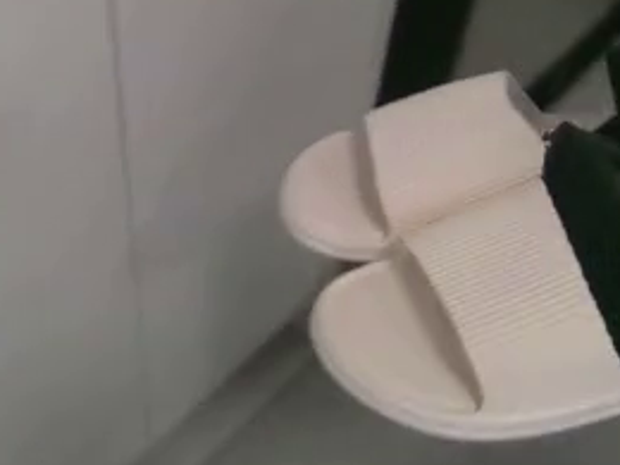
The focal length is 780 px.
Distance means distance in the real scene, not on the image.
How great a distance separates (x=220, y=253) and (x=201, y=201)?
0.052 m

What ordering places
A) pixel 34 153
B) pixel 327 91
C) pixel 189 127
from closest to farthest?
pixel 34 153
pixel 189 127
pixel 327 91

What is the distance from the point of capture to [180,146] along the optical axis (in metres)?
0.327

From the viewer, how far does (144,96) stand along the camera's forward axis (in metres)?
0.289

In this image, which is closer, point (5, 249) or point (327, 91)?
point (5, 249)

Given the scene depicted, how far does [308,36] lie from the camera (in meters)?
0.376

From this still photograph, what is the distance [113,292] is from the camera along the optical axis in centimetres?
34.1

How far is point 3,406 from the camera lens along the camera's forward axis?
313mm

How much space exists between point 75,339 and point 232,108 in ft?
0.410

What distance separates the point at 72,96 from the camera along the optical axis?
10.10 inches

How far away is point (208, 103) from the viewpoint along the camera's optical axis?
331 millimetres

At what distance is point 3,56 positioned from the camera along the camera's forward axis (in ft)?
0.729

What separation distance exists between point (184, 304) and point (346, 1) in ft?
0.579

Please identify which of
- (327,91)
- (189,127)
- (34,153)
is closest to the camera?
(34,153)

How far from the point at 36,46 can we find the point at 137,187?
0.094 metres

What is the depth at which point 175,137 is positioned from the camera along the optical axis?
32.2 centimetres

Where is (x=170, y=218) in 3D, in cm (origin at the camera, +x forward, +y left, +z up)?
(35.0, 6.5, 0.7)

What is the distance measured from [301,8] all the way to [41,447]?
0.786ft

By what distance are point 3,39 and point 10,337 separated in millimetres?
128

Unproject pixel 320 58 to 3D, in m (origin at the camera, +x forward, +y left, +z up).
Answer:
(0.398, -0.004, 0.090)

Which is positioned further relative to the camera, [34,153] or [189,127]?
[189,127]

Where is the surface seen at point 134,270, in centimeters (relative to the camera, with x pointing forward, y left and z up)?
(34.8, 8.1, -1.7)
